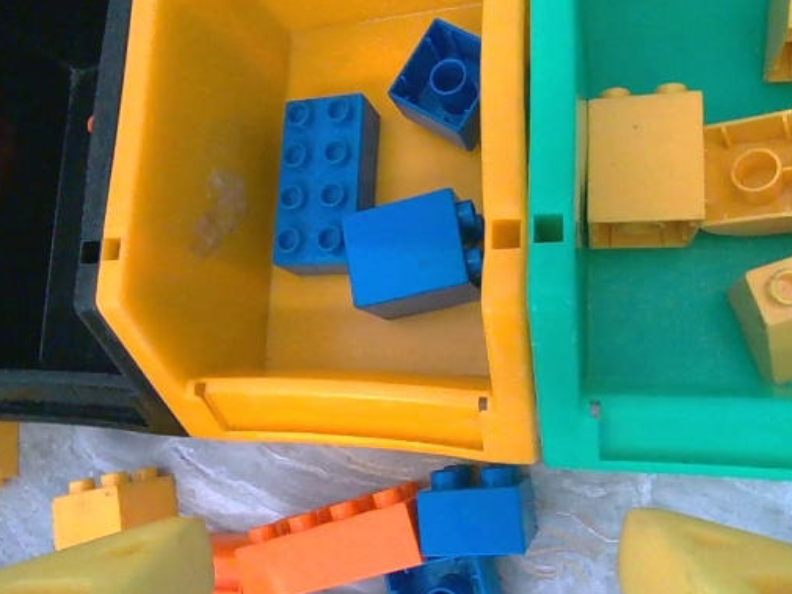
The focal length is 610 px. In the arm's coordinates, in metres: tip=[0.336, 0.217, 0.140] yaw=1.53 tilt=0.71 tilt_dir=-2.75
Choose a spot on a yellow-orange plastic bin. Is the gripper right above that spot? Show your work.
Yellow-orange plastic bin: at (359, 406)
Going straight down, the gripper lands at: (523, 487)
Offset right in the image ≈ -0.044 m
Offset up in the image ≈ 0.024 m
Image right, in the arm's axes = (cos(yaw), sin(yaw)) = (cos(1.53), sin(1.53)) = (0.041, 0.999)
Image up, in the arm's axes = (-sin(yaw), cos(yaw)) = (-0.999, 0.041)
Move = offset right * image right + offset up * image up = -0.044 * (0.041, 0.999) + 0.024 * (-0.999, 0.041) = (-0.026, -0.043) m
Target = tip + move = (0.336, 0.217) + (-0.026, -0.043) = (0.310, 0.174) m
Length of the move = sqrt((-0.026)^2 + (-0.043)^2) = 0.050 m
Lined up (within 0.02 m)? 0.050 >= 0.02, so no
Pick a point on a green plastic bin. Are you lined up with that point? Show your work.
Green plastic bin: at (657, 365)
Going straight down, the gripper lands at: (523, 487)
Offset right in the image ≈ 0.042 m
Offset up in the image ≈ 0.037 m
Image right, in the arm's axes = (cos(yaw), sin(yaw)) = (cos(1.53), sin(1.53)) = (0.041, 0.999)
Image up, in the arm's axes = (-sin(yaw), cos(yaw)) = (-0.999, 0.041)
Move = offset right * image right + offset up * image up = 0.042 * (0.041, 0.999) + 0.037 * (-0.999, 0.041) = (-0.035, 0.043) m
Target = tip + move = (0.336, 0.217) + (-0.035, 0.043) = (0.301, 0.260) m
Length of the move = sqrt((-0.035)^2 + 0.043^2) = 0.055 m
Lined up (within 0.02 m)? 0.055 >= 0.02, so no
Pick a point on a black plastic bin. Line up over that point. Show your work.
Black plastic bin: at (13, 383)
Going straight down, the gripper lands at: (523, 487)
Offset right in the image ≈ -0.187 m
Offset up in the image ≈ 0.037 m
Image right, in the arm's axes = (cos(yaw), sin(yaw)) = (cos(1.53), sin(1.53)) = (0.041, 0.999)
Image up, in the arm's axes = (-sin(yaw), cos(yaw)) = (-0.999, 0.041)
Move = offset right * image right + offset up * image up = -0.187 * (0.041, 0.999) + 0.037 * (-0.999, 0.041) = (-0.045, -0.185) m
Target = tip + move = (0.336, 0.217) + (-0.045, -0.185) = (0.291, 0.032) m
Length of the move = sqrt((-0.045)^2 + (-0.185)^2) = 0.190 m
Lined up before moving (within 0.02 m)? 0.190 >= 0.02, so no
